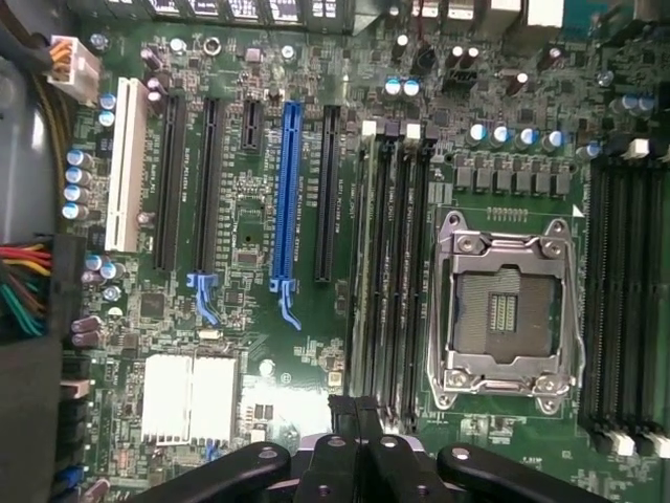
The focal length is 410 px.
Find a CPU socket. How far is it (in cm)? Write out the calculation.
Pixel: (504, 324)
Opposite edges: (503, 394), (511, 234)
Apparent size = sqrt((511 - 503)^2 + (394 - 234)^2) = 160 px
Actual size: about 8.3 cm
Distance = focal length * actual size / apparent size = 410 * 8.3 / 160 = 21.3 cm
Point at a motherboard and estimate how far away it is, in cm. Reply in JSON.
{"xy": [384, 267], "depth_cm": 21.4}
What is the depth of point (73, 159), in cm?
20.6
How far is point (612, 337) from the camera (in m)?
0.214
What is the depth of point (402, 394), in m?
0.212
